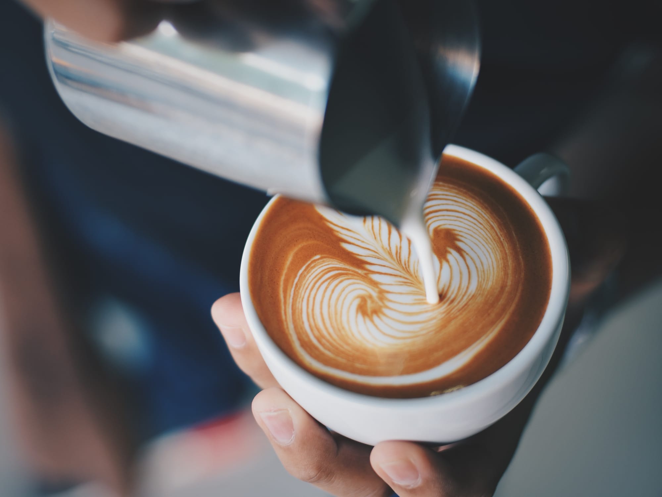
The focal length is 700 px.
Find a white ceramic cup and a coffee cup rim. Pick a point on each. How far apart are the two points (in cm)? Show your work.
White ceramic cup: pixel (449, 405), depth ~ 20.2 cm
Coffee cup rim: pixel (488, 380), depth ~ 20.6 cm
Offset across the image ~ 1.4 cm
Depth offset = 20.6 - 20.2 = 0.4 cm
Total distance = sqrt(offset across the image**2 + depth offset**2) = sqrt(1.4**2 + 0.4**2) = 1.5 cm
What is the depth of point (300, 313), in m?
0.236
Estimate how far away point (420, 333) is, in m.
0.230
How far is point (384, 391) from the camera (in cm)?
21.3
